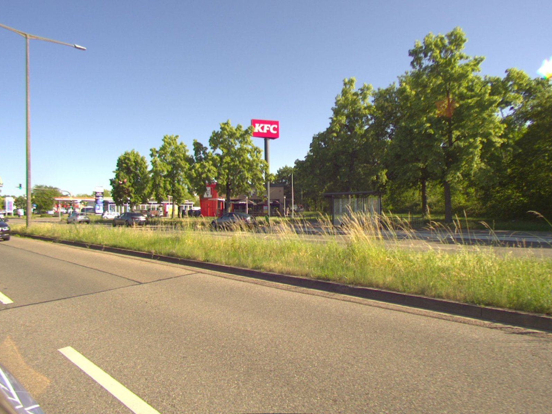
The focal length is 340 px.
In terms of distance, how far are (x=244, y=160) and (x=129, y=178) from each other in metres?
25.2

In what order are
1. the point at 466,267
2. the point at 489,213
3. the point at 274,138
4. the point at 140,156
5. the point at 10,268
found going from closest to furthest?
the point at 466,267, the point at 10,268, the point at 489,213, the point at 274,138, the point at 140,156

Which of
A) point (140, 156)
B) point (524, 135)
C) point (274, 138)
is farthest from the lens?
point (140, 156)

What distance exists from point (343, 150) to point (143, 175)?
2987 cm

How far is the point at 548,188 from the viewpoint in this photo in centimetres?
2327

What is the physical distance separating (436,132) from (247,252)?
1716cm

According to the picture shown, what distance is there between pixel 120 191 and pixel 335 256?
54.5 m

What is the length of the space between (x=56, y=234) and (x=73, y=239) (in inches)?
106

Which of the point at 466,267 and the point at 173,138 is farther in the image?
the point at 173,138

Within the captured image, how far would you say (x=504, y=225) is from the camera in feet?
70.1

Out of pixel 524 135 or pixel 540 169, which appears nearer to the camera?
pixel 540 169

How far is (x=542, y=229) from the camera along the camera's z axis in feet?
65.2

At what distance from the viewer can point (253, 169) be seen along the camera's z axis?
37756mm

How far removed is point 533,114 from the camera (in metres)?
24.5

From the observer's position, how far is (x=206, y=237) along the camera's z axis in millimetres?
11254

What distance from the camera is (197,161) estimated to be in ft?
132

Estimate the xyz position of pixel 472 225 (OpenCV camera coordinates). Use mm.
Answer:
(12835, 1189, 22492)

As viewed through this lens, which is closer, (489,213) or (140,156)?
(489,213)

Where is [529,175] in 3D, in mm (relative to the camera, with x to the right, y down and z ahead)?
(19085, -2281, 25853)

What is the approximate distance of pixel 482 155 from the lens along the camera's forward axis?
21.7 meters

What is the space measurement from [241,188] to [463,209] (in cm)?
2573

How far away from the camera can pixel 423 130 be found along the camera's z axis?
20962 millimetres

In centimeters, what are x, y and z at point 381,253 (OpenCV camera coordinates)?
(201, 87, 659)
